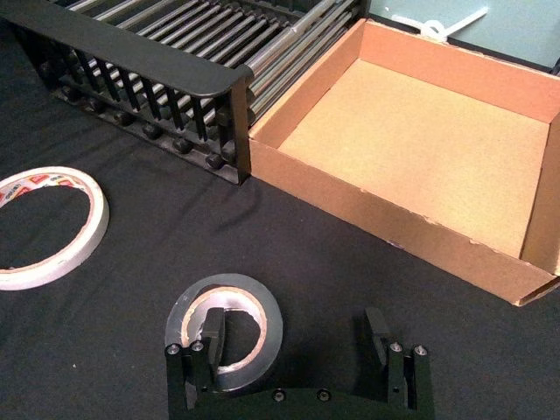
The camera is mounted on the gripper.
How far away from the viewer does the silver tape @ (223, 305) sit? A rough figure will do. Approx. 20 cm
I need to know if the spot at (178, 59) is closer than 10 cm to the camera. No
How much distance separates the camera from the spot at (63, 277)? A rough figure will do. Approx. 21 cm
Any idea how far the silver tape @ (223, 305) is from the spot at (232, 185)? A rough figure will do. Approx. 9 cm
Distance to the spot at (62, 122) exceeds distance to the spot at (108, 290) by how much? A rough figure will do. Approx. 9 cm
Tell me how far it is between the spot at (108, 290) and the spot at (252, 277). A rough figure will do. Approx. 9 cm
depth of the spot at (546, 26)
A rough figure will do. Approx. 34 cm
